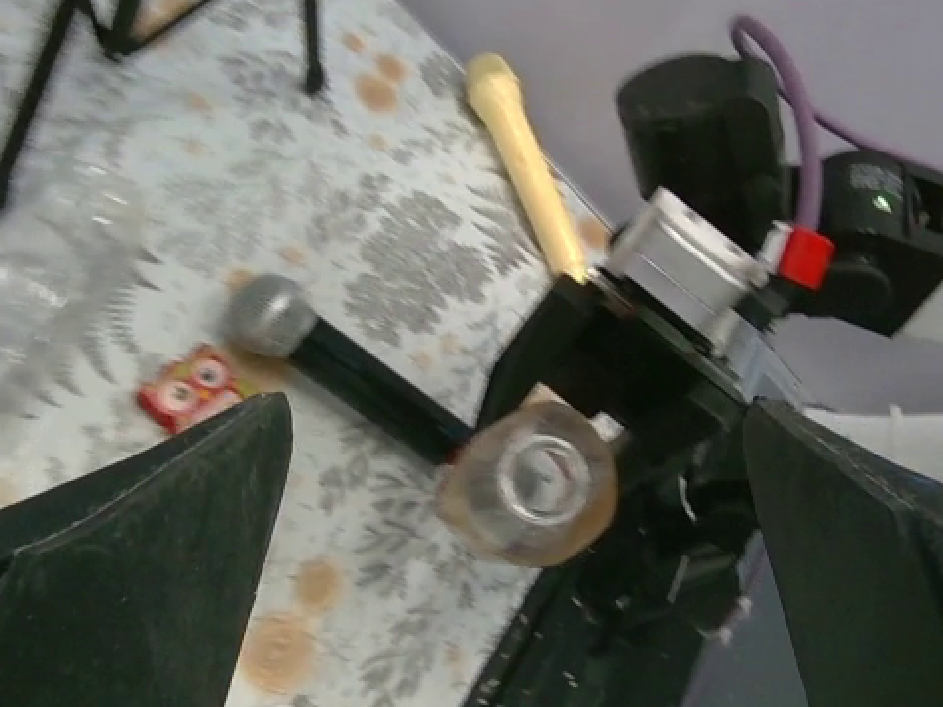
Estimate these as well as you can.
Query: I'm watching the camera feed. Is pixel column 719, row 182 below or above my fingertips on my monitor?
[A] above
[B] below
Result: A
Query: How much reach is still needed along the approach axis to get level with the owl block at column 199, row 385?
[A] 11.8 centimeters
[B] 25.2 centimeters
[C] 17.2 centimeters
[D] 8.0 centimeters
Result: C
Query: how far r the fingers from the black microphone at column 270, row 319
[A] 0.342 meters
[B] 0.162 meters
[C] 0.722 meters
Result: A
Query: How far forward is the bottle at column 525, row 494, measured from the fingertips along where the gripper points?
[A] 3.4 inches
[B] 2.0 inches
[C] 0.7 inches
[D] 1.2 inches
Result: B
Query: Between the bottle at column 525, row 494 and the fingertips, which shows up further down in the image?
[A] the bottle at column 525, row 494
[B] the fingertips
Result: A
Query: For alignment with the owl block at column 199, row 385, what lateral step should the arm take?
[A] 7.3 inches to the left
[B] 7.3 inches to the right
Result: A
